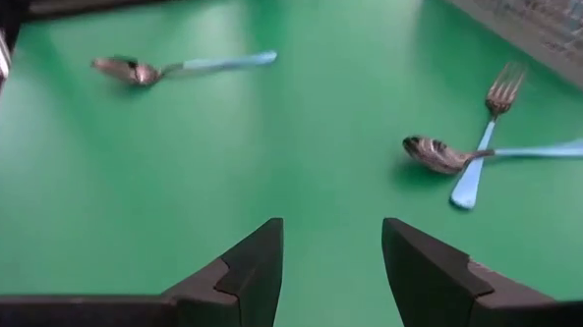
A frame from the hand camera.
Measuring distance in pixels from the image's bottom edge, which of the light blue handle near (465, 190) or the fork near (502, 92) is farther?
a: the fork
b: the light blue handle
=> a
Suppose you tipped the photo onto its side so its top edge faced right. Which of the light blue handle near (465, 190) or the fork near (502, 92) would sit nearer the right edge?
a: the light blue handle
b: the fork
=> b
